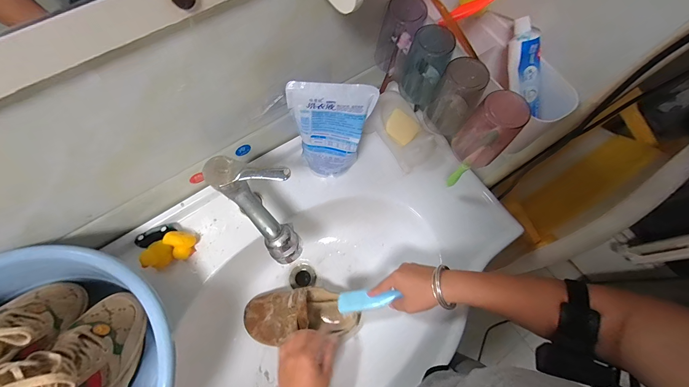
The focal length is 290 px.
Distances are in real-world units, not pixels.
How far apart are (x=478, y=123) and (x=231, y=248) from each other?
1.504 ft

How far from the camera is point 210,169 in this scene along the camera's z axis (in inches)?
15.68

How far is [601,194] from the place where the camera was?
67.5 centimetres

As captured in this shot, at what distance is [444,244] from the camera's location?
57.1cm

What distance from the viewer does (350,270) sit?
0.66m

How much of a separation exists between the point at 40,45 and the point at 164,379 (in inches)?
14.71

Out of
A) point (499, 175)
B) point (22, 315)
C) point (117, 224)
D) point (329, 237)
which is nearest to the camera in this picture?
point (22, 315)

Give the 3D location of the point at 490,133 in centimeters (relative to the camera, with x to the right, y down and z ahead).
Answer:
(18.8, -7.8, 37.6)

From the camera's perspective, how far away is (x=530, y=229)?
0.66 metres

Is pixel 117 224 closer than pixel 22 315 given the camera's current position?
No

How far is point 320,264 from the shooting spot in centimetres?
66.4

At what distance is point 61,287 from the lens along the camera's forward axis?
0.42 meters

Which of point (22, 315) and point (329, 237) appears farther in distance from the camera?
point (329, 237)

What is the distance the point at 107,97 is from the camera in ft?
1.06

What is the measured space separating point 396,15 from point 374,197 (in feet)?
1.10

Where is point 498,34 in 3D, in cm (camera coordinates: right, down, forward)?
(21.5, -22.2, 40.7)

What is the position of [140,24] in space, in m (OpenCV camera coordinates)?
(-0.184, -0.152, 0.262)

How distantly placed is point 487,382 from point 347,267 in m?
0.41

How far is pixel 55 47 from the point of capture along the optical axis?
239 mm

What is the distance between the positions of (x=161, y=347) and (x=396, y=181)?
462 mm

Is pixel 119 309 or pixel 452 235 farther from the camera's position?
pixel 452 235

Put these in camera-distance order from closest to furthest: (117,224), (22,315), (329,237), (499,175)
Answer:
(22,315) < (117,224) < (499,175) < (329,237)

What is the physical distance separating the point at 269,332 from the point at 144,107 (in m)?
0.44
